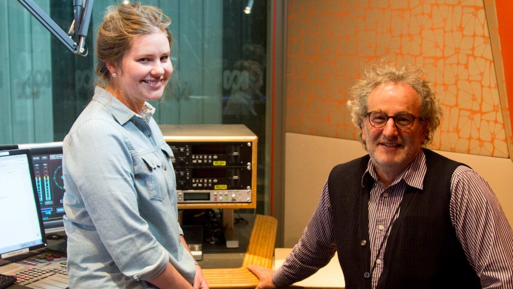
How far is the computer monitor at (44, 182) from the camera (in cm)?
193.3
